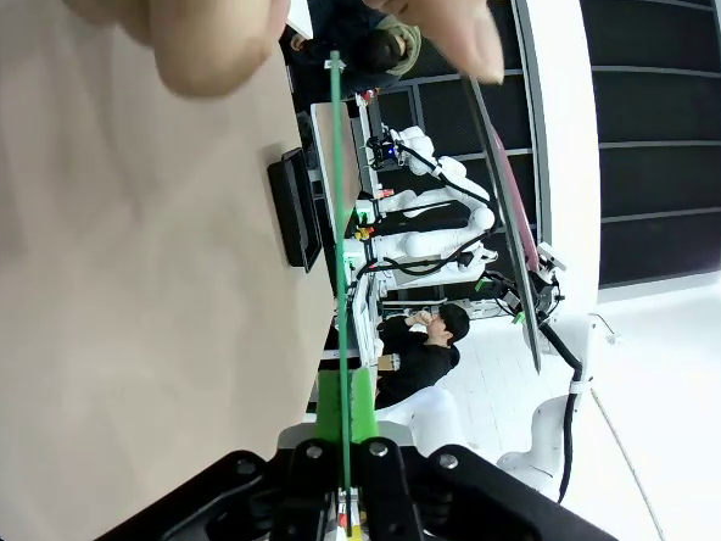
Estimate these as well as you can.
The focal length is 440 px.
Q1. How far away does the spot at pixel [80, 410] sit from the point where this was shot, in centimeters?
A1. 21.4 centimeters

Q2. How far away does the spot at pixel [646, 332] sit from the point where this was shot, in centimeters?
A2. 407.5 centimeters

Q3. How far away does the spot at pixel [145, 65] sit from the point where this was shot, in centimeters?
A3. 32.0 centimeters

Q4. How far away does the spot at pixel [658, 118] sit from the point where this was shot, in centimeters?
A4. 386.4 centimeters

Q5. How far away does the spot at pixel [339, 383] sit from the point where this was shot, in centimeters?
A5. 13.5 centimeters

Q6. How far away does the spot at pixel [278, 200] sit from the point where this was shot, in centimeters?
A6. 65.2 centimeters

